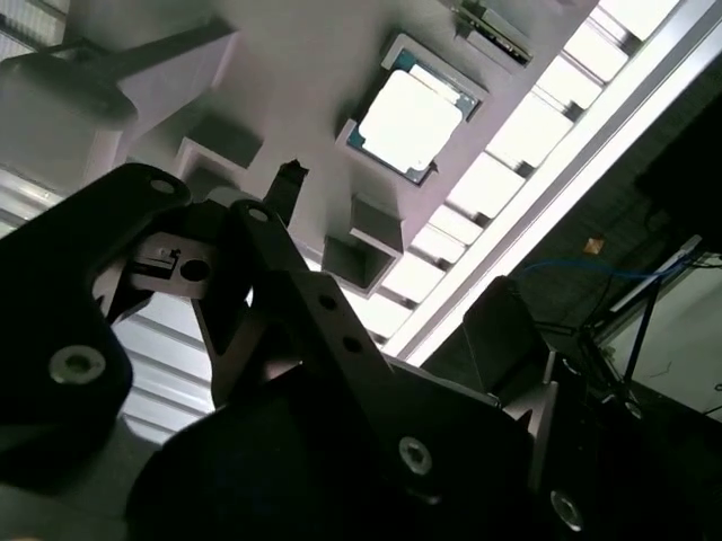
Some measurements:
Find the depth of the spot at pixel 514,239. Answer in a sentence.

The picture puts the spot at pixel 514,239 at a depth of 29.1 centimetres.

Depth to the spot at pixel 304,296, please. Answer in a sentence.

The spot at pixel 304,296 sits 8.8 centimetres from the camera.

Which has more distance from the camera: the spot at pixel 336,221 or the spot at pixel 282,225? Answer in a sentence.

Comparing the spot at pixel 336,221 and the spot at pixel 282,225, the more distant object is the spot at pixel 336,221.

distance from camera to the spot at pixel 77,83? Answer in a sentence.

The estimated depth of the spot at pixel 77,83 from the camera is 10.9 centimetres.

